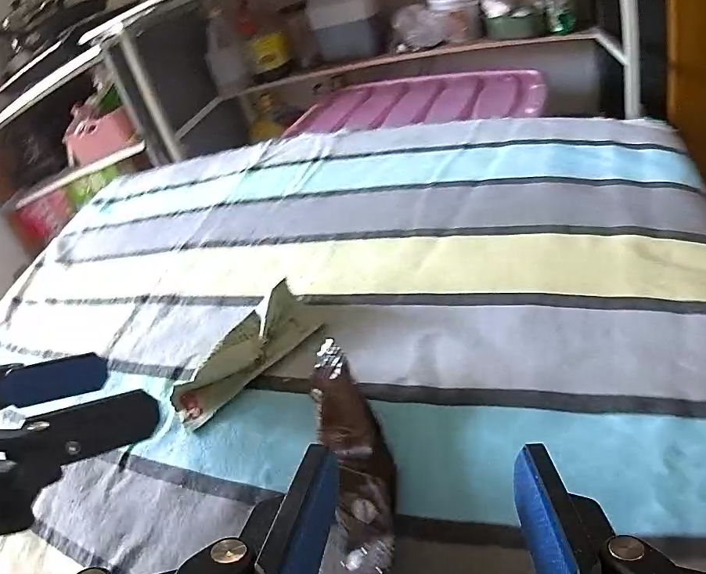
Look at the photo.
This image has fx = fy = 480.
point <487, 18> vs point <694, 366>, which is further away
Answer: point <487, 18>
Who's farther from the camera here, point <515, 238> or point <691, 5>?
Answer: point <691, 5>
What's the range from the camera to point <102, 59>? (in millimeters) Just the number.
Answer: 889
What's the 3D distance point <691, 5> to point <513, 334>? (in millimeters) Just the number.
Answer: 987
